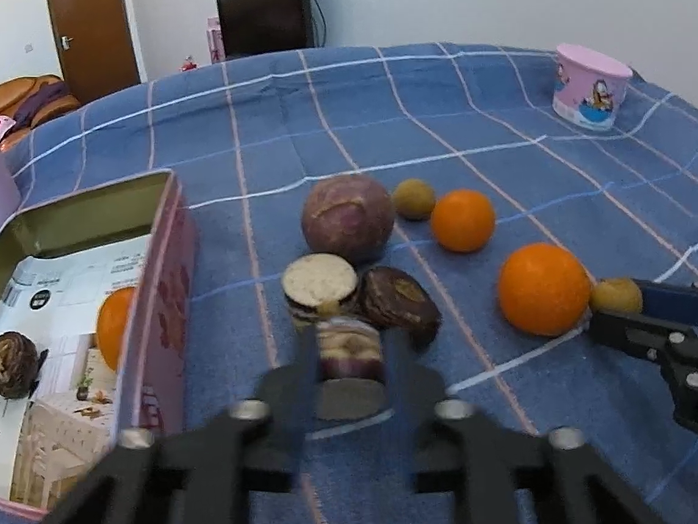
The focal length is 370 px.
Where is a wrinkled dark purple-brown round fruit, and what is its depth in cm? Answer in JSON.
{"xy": [348, 211], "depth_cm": 17.6}
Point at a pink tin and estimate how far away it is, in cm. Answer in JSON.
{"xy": [592, 82], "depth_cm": 32.5}
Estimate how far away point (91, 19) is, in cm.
268.3
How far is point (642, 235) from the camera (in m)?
0.206
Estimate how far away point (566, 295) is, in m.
0.140
